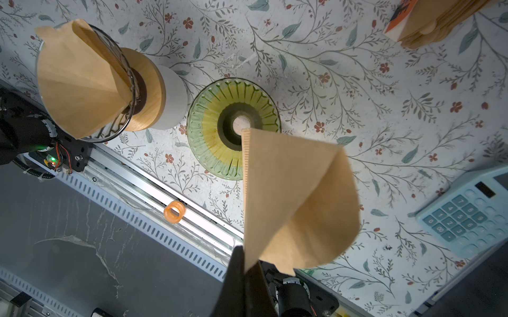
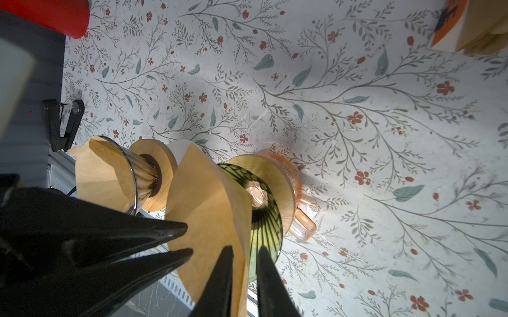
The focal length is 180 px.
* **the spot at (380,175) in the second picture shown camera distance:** 23 centimetres
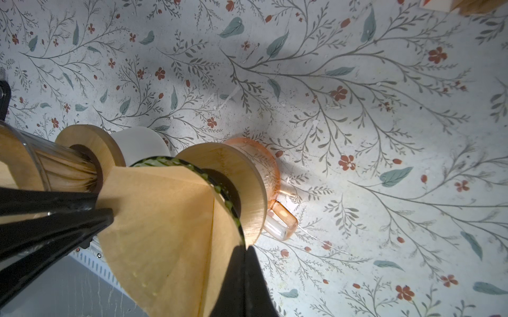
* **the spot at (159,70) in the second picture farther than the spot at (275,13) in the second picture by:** 9 centimetres
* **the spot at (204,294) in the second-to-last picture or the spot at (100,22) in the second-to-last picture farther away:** The spot at (100,22) in the second-to-last picture
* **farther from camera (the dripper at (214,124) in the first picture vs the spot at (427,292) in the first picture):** The spot at (427,292) in the first picture
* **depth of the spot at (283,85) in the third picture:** 22 centimetres
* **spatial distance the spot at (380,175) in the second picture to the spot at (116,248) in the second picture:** 29 centimetres
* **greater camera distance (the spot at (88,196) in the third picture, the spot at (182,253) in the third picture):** The spot at (182,253) in the third picture
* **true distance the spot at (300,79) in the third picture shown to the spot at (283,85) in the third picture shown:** 2 centimetres
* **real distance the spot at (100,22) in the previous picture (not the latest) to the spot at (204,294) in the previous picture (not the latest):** 57 centimetres
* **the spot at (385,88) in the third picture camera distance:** 19 centimetres
